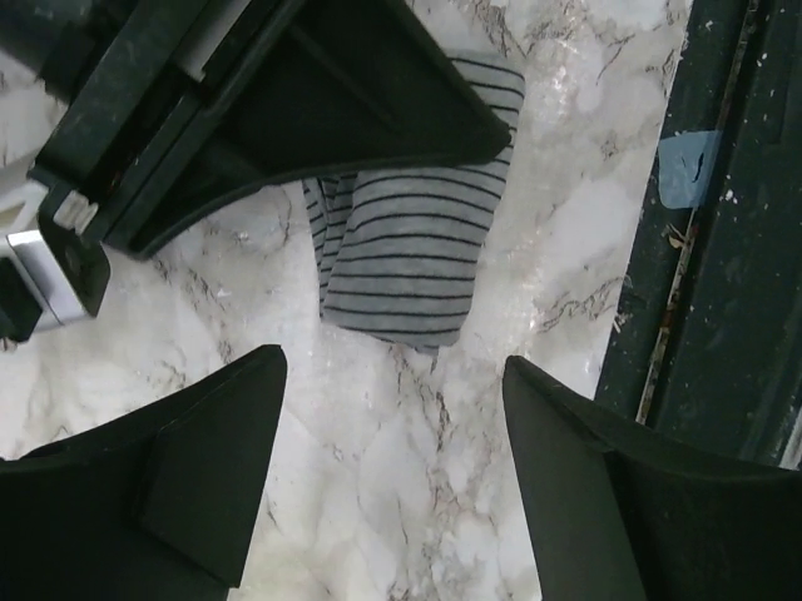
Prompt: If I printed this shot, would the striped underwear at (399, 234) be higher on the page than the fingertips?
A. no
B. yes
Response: B

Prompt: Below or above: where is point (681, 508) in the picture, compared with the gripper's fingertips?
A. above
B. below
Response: B

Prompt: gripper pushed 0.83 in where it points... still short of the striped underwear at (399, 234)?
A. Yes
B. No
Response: A

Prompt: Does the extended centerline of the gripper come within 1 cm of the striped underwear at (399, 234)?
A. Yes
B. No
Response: B

